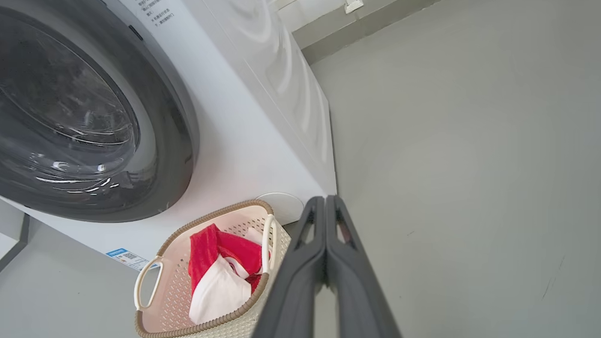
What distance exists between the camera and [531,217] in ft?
1.497

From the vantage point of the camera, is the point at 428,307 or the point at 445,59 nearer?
the point at 428,307

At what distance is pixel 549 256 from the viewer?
40.8cm

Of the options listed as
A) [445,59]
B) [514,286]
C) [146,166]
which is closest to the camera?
[514,286]

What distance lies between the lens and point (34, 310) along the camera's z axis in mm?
1131

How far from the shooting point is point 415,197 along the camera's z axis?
0.597m

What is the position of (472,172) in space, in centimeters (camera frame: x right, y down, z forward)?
(34.2, 0.7, 56.8)

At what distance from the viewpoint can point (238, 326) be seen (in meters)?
0.476

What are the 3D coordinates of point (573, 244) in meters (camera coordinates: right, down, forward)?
(0.403, 0.110, 0.401)

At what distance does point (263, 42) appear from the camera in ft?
1.951

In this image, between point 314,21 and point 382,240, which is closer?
point 382,240

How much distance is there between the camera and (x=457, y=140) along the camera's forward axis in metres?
0.641

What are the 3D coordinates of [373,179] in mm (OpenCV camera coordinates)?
(171, 25, 690)

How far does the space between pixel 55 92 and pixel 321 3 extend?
3.721 feet

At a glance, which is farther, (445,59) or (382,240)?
(445,59)

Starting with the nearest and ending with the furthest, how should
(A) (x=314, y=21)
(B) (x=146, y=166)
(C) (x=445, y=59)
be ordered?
(B) (x=146, y=166) < (C) (x=445, y=59) < (A) (x=314, y=21)

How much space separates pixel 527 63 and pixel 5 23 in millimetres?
999

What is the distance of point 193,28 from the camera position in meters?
0.391

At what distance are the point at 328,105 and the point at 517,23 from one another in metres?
0.585

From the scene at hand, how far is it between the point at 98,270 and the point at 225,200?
77.6 cm

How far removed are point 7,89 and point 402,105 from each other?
2.801 ft

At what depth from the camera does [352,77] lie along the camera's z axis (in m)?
1.056

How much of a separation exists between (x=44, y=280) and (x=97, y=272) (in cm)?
43.6
